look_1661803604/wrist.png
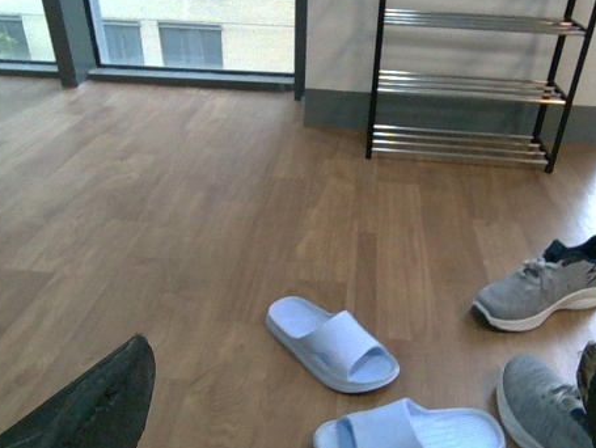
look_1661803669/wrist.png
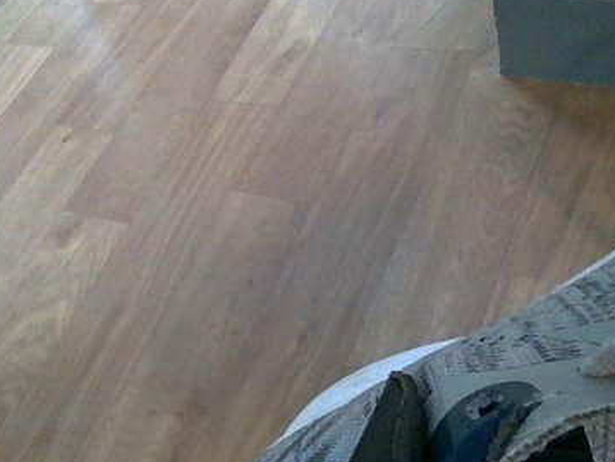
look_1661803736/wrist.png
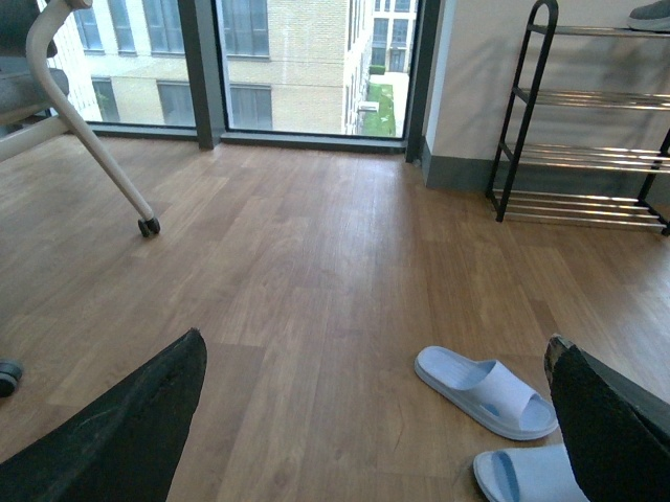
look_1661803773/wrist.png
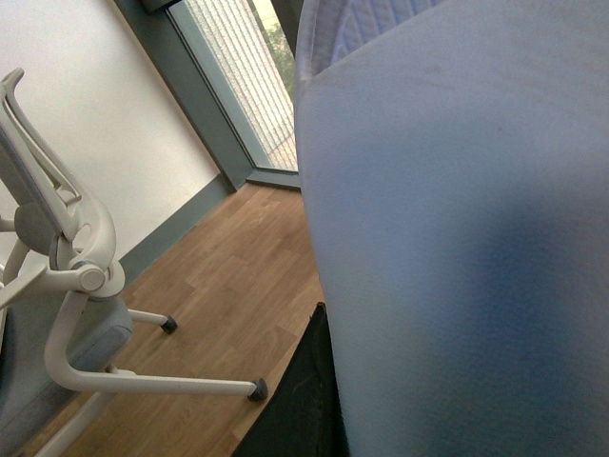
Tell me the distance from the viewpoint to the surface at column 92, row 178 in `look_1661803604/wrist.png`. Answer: The picture puts the surface at column 92, row 178 in `look_1661803604/wrist.png` at a depth of 52.0 inches.
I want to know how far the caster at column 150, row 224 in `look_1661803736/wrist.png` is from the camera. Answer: The picture puts the caster at column 150, row 224 in `look_1661803736/wrist.png` at a depth of 43.1 inches.
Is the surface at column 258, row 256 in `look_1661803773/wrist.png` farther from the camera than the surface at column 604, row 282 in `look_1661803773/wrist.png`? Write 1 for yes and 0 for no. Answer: 1
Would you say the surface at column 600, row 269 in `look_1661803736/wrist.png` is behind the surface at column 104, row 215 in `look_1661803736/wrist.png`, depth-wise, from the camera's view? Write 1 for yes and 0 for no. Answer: 0
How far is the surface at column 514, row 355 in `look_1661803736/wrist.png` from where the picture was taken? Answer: The depth of the surface at column 514, row 355 in `look_1661803736/wrist.png` is 29.7 inches.
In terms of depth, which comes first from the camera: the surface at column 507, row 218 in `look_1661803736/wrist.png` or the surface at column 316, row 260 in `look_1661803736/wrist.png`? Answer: The nearer to the camera, of the surface at column 507, row 218 in `look_1661803736/wrist.png` and the surface at column 316, row 260 in `look_1661803736/wrist.png`, is the surface at column 316, row 260 in `look_1661803736/wrist.png`.
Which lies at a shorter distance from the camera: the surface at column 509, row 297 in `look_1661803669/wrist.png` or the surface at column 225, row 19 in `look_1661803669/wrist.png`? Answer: When the surface at column 509, row 297 in `look_1661803669/wrist.png` and the surface at column 225, row 19 in `look_1661803669/wrist.png` are compared by distance to the camera, the closer is the surface at column 509, row 297 in `look_1661803669/wrist.png`.
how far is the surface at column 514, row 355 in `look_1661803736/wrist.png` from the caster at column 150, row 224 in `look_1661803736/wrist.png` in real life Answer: The distance of the caster at column 150, row 224 in `look_1661803736/wrist.png` from the surface at column 514, row 355 in `look_1661803736/wrist.png` is about 36.2 inches.
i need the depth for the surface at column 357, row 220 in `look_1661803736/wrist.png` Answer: The camera is separated from the surface at column 357, row 220 in `look_1661803736/wrist.png` by 46.7 inches.
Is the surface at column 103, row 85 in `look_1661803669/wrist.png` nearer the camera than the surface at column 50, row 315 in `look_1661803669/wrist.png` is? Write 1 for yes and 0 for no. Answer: 0
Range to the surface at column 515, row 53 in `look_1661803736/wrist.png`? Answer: The depth at the surface at column 515, row 53 in `look_1661803736/wrist.png` is 50.0 inches.
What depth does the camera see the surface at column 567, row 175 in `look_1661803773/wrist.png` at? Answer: Seen from the camera, the surface at column 567, row 175 in `look_1661803773/wrist.png` lies at a depth of 3.1 inches.
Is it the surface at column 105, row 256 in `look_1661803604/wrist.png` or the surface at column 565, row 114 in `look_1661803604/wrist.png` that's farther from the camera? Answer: Of the surface at column 105, row 256 in `look_1661803604/wrist.png` and the surface at column 565, row 114 in `look_1661803604/wrist.png`, the camera is farther from the surface at column 565, row 114 in `look_1661803604/wrist.png`.
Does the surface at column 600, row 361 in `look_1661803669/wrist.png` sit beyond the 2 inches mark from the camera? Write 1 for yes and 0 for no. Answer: 1
